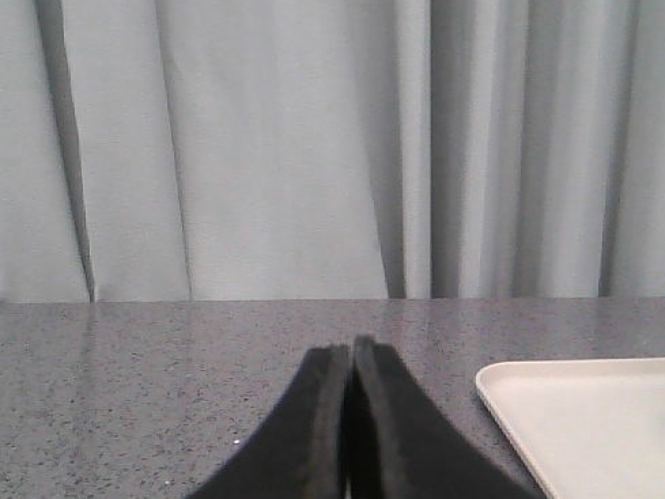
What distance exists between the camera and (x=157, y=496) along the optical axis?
324 millimetres

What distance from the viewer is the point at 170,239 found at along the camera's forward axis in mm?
620

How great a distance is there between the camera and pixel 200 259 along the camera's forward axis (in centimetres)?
63.8

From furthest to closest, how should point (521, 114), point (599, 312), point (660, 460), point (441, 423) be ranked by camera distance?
1. point (521, 114)
2. point (599, 312)
3. point (660, 460)
4. point (441, 423)

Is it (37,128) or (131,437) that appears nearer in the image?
(131,437)

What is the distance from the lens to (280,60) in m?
0.599

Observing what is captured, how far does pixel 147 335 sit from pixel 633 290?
493 mm

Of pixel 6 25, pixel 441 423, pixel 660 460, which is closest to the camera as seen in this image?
pixel 441 423

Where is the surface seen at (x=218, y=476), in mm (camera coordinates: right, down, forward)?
(-12, 24, 72)

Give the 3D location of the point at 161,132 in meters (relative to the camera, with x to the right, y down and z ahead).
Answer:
(-0.152, -0.104, 0.596)

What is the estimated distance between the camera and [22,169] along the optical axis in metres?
0.592

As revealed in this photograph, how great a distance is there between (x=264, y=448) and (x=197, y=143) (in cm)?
56.5

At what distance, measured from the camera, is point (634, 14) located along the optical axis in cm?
65.2

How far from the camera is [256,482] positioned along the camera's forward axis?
0.070 m

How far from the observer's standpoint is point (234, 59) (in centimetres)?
60.8

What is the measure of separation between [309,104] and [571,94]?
0.832 ft

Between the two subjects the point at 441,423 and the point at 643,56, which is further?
the point at 643,56

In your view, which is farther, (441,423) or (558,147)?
(558,147)

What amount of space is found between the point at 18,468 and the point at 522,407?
284 mm

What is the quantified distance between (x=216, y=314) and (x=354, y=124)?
0.704 ft

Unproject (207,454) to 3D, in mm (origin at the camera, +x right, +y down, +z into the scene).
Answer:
(-67, 110, 362)

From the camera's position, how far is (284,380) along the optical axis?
1.503 ft

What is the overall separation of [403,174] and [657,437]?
33.8 centimetres
